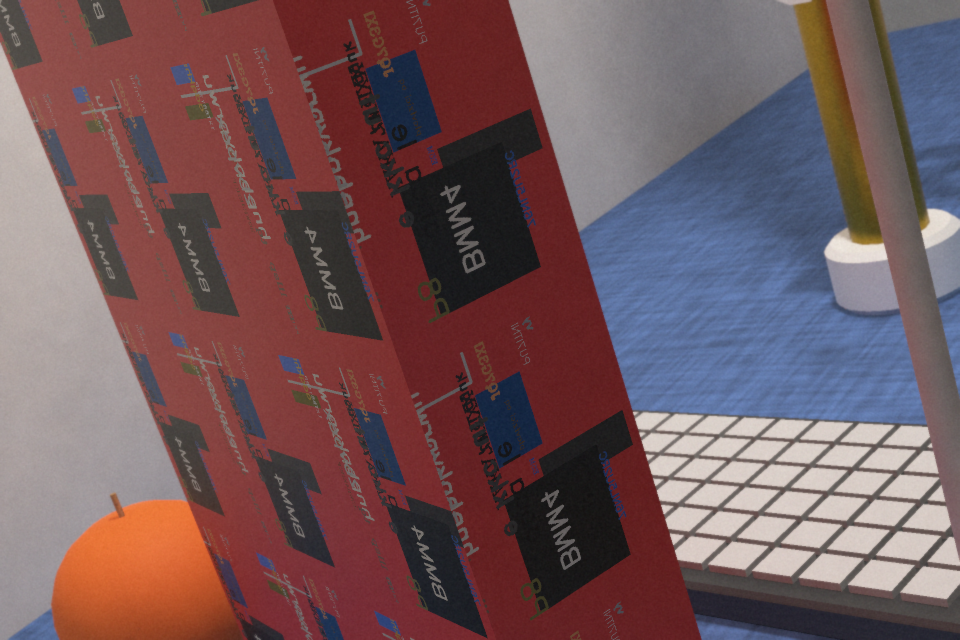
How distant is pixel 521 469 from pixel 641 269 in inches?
24.59

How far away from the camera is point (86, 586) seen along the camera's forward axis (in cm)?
54.2

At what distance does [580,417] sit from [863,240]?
1.430 ft

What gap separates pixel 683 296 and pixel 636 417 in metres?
0.214

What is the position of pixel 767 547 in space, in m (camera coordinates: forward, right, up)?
(0.502, 0.103, -0.081)

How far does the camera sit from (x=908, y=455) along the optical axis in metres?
0.535

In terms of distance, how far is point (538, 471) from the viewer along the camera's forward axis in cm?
32.8

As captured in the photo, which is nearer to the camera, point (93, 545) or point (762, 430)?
point (93, 545)

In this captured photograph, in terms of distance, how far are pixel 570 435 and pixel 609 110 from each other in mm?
828

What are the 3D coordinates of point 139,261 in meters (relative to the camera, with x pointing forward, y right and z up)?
(0.418, -0.101, 0.017)

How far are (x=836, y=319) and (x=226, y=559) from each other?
1.279 feet

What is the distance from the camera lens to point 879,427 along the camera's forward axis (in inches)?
22.24

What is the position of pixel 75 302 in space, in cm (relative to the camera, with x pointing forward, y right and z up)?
(72.5, -20.9, 0.9)

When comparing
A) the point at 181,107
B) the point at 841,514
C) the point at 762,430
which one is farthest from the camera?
the point at 762,430

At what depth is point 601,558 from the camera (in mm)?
341

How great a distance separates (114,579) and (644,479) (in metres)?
0.270

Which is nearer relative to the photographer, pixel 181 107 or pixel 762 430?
pixel 181 107

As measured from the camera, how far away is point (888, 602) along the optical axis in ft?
1.479

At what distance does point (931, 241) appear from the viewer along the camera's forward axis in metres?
0.709

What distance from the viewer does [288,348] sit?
35.3 cm

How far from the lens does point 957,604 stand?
43.8cm

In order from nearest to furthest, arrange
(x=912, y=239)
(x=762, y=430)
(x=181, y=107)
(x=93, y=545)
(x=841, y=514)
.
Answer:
1. (x=181, y=107)
2. (x=912, y=239)
3. (x=841, y=514)
4. (x=93, y=545)
5. (x=762, y=430)

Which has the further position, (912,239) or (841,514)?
(841,514)
